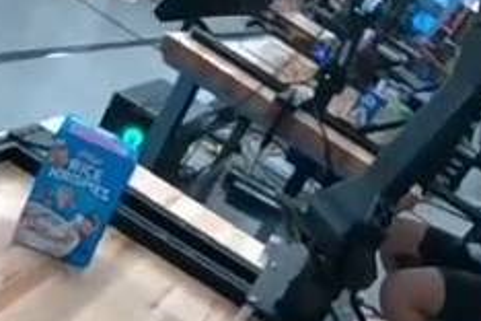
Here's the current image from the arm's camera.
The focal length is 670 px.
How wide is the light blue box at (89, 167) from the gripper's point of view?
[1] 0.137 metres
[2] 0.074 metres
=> 2
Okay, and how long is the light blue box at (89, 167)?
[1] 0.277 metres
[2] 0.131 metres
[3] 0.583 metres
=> 2
